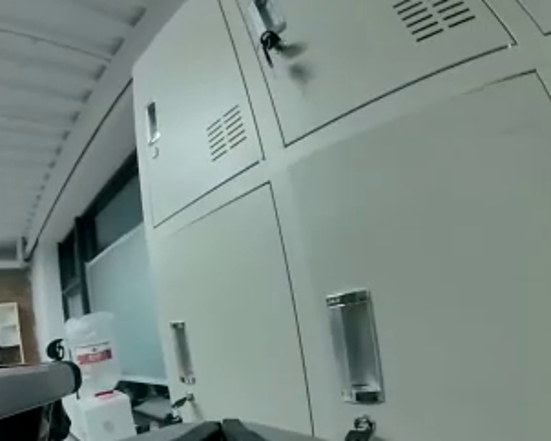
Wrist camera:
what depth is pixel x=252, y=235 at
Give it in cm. Approx. 34.7 cm.
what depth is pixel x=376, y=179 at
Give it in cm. Approx. 27.1 cm.
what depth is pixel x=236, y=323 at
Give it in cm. Approx. 34.2 cm.
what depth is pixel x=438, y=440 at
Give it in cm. Approx. 18.9 cm.
